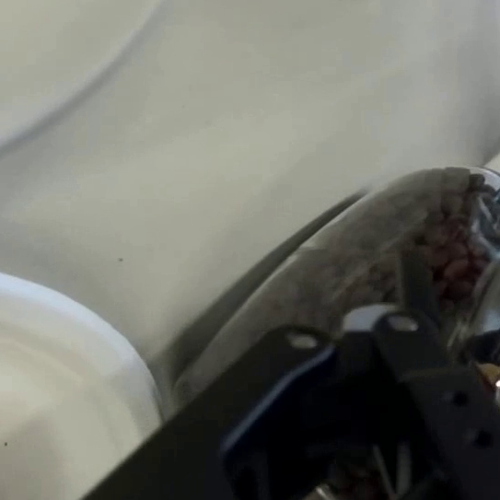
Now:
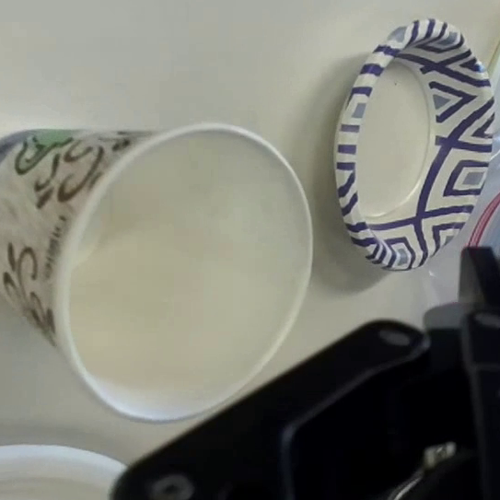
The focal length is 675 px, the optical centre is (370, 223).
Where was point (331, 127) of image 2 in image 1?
out of view
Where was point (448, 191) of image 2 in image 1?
out of view
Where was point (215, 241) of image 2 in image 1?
out of view
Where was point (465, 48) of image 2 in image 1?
out of view
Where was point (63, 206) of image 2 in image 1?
out of view
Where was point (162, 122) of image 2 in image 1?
out of view
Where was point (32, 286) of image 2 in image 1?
out of view
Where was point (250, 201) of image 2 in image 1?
out of view
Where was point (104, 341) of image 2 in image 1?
out of view
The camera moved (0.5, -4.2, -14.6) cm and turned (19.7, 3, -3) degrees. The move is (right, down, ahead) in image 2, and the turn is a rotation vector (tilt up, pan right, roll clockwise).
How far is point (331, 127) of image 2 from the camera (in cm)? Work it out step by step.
Match in image 1: out of view, so can't triangulate
Depth ≈ 38.9 cm
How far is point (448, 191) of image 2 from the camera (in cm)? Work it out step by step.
Match in image 1: out of view, so can't triangulate
Depth ≈ 45.9 cm
